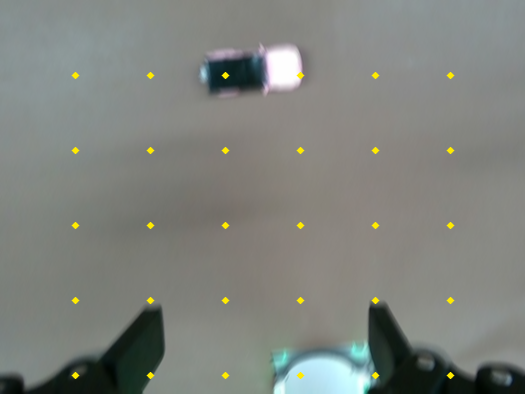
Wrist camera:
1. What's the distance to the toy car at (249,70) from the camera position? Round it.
That's 46 cm.
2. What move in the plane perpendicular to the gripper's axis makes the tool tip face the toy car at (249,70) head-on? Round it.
That's 4 cm left and 18 cm up.
